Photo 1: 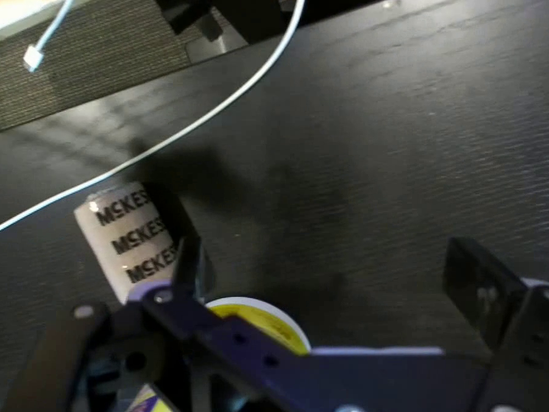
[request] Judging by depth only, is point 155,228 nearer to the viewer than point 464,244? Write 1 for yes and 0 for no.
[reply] 0
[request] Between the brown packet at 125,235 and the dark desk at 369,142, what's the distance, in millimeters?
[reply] about 176 mm
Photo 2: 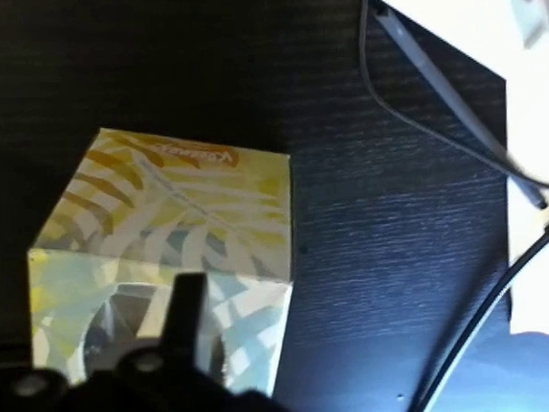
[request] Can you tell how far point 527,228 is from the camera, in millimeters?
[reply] about 417 mm
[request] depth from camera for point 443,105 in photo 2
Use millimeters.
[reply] about 381 mm
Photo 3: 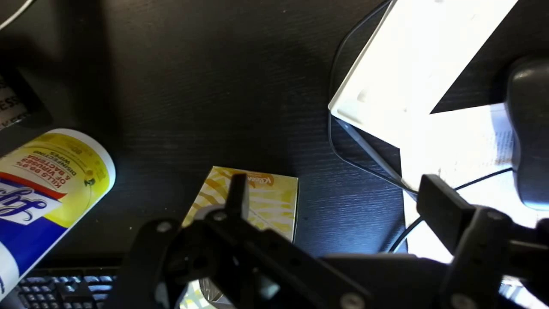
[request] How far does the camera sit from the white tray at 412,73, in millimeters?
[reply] about 319 mm
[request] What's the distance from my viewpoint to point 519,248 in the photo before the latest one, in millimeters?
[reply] about 425 mm
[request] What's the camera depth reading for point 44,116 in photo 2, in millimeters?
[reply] about 390 mm
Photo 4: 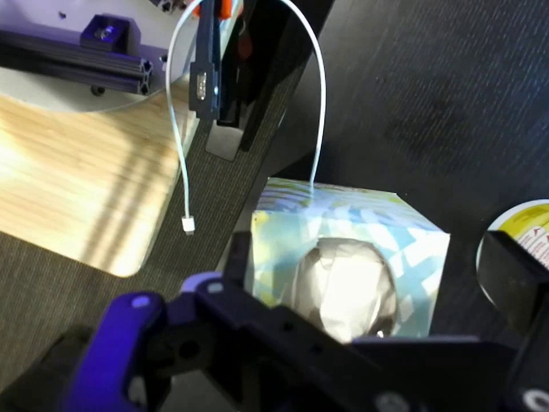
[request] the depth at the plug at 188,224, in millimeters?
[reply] about 379 mm
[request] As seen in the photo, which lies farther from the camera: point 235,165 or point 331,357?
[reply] point 235,165
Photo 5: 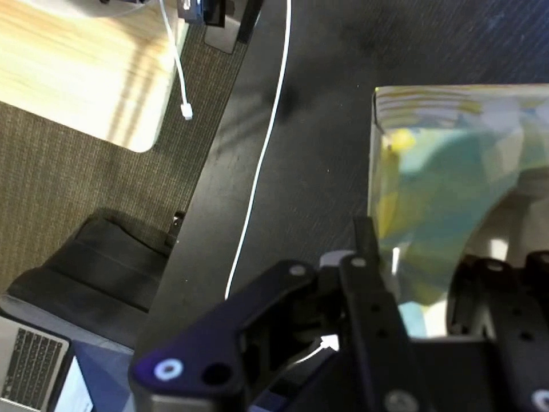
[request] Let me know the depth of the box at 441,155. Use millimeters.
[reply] about 117 mm
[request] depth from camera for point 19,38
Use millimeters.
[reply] about 440 mm
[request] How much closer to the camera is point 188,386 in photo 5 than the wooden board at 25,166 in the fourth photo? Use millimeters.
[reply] 269 mm
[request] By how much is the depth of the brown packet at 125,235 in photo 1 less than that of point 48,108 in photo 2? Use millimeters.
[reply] 99 mm
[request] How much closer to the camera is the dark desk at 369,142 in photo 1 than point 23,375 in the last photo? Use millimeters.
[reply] 837 mm
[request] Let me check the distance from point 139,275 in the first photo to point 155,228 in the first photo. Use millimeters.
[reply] about 34 mm
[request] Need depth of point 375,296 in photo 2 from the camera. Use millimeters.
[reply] about 449 mm
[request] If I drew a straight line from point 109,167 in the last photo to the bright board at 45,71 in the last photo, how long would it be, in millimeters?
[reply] about 961 mm
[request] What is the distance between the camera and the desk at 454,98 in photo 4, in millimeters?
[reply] about 342 mm
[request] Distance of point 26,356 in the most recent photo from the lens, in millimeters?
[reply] about 1116 mm
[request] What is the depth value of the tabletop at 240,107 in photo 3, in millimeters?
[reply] about 368 mm
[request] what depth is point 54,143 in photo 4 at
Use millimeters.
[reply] about 346 mm
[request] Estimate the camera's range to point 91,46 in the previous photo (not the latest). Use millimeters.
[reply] about 297 mm
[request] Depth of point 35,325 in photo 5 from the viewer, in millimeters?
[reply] about 1075 mm
